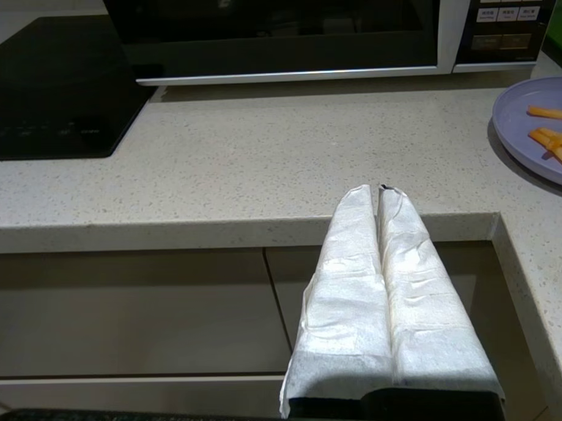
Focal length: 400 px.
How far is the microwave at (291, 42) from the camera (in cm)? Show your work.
True size ≈ 47.4 cm
Endpoints: (122, 42), (542, 42)
Size in the image = 542 - 122 = 420 px
Distance = focal length × true size / size in the image = 400 × 47.4 / 420 = 45.1 cm
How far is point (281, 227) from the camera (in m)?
0.352
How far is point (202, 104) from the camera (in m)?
0.484
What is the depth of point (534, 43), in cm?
43.7
